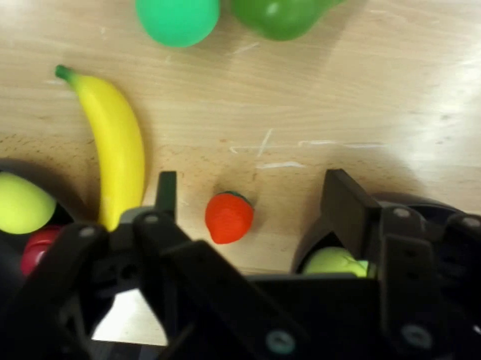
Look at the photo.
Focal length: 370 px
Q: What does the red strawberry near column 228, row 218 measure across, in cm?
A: Roughly 4.5 centimetres.
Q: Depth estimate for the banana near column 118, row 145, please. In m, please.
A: Roughly 0.307 metres from the viewpoint.
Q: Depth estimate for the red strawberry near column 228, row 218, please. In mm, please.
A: Its depth is about 322 millimetres.
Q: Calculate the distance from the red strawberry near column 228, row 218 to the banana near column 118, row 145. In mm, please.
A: It comes to 113 millimetres.
